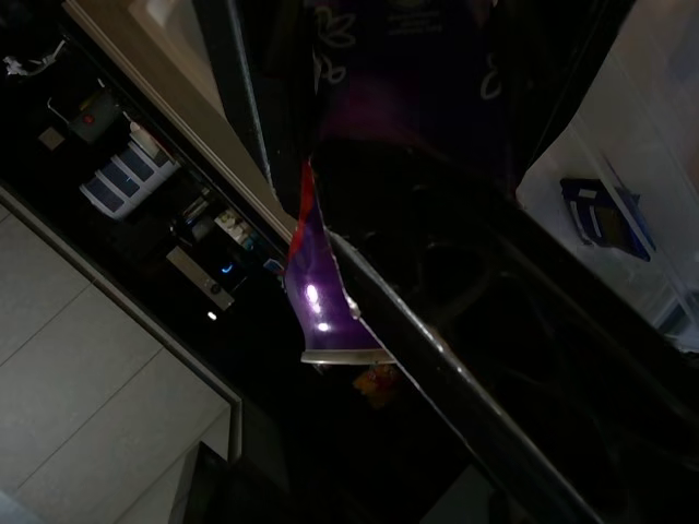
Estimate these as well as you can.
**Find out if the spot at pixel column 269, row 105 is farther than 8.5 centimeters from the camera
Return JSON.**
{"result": false}

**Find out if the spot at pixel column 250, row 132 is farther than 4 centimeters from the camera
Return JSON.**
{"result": true}

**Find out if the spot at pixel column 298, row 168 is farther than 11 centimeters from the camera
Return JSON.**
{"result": false}

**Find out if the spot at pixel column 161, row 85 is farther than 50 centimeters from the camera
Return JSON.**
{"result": false}

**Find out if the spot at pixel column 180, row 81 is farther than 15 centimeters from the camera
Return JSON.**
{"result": true}

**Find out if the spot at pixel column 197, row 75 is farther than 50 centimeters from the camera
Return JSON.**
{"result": false}

